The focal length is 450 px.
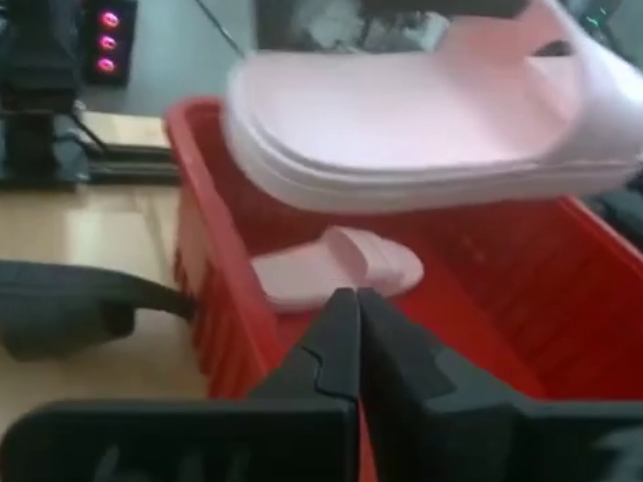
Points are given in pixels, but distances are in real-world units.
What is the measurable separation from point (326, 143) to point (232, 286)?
0.136 meters

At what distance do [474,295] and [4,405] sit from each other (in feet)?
1.864

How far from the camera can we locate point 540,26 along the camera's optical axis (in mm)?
205

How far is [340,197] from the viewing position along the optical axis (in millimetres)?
178

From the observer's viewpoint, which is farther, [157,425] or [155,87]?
[155,87]

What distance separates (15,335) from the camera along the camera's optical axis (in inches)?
13.11

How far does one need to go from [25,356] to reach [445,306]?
493mm

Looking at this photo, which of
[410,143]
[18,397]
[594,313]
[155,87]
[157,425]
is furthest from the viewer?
[155,87]

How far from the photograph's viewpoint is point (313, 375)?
0.063m

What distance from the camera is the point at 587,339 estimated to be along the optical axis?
513 mm

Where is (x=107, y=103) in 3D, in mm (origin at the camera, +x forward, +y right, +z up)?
(2403, -1179, 758)

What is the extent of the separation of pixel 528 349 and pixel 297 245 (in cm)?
33.8

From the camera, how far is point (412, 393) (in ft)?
0.206

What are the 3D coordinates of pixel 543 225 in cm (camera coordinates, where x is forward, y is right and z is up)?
(55.1, 27.5, 1.9)

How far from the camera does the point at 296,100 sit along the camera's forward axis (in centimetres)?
18.3

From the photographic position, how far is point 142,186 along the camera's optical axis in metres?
0.635

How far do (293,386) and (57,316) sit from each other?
1.127ft

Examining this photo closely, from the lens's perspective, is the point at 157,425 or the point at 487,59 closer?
the point at 157,425

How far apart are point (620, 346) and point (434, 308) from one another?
213mm

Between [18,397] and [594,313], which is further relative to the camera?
[594,313]

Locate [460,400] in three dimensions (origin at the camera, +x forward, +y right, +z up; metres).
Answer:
(0.055, 0.017, -0.020)

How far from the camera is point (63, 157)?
0.577 metres

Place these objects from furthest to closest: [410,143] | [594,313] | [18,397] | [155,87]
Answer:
[155,87], [594,313], [18,397], [410,143]
